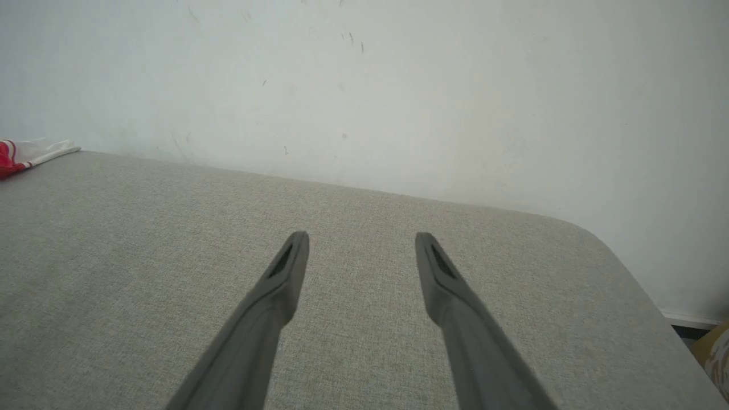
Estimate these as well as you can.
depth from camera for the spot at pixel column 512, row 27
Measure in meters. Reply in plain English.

The spot at pixel column 512, row 27 lies at roughly 0.393 meters from the camera.

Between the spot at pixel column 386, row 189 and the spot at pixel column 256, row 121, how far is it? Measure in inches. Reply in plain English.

Measured in 3D, the distance from the spot at pixel column 256, row 121 to the spot at pixel column 386, row 189 is 11.6 inches.

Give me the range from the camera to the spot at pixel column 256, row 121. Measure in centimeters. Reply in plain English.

Relative to the camera, the spot at pixel column 256, row 121 sits at a depth of 55.6 centimeters.

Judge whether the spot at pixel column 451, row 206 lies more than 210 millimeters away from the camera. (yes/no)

Yes.

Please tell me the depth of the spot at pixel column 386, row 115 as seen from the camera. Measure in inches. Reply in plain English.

Looking through the camera, the spot at pixel column 386, row 115 is about 19.7 inches away.

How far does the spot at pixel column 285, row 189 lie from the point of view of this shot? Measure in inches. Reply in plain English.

In this image, the depth of the spot at pixel column 285, row 189 is roughly 17.0 inches.

